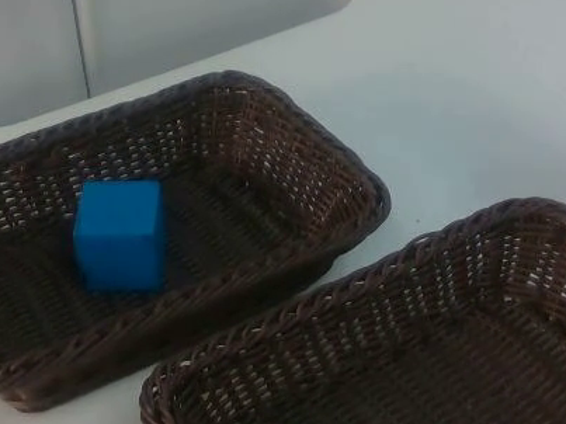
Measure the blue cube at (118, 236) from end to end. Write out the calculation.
Actual span ≈ 6.8 cm
Opposite edges: (118, 181), (118, 289)
Apparent span = 289 - 181 = 108 px
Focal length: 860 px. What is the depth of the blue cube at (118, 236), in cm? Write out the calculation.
Distance from the camera = focal length × actual span / apparent span = 860 × 6.8 / 108 = 54.1 cm
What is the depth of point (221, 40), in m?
0.81
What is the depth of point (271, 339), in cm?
47.4
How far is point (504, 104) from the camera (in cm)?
71.1
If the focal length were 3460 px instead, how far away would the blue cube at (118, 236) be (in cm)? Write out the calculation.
Distance from the camera = focal length × actual span / apparent span = 3460 × 6.8 / 108 = 217.9 cm
